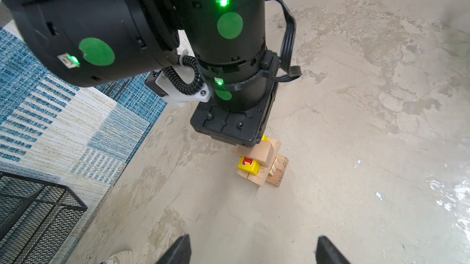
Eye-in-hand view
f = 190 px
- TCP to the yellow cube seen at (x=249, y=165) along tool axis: 17.0 cm
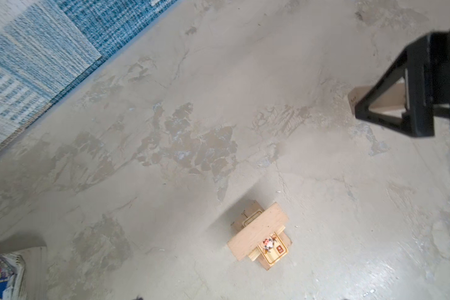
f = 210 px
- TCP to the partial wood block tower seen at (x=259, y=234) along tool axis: 12.3 cm
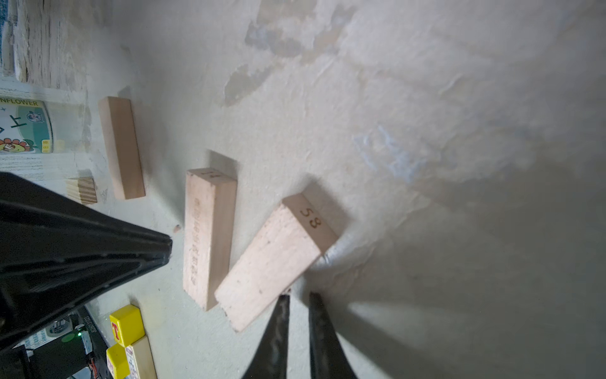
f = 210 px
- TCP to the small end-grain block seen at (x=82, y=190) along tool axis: 16.3 cm
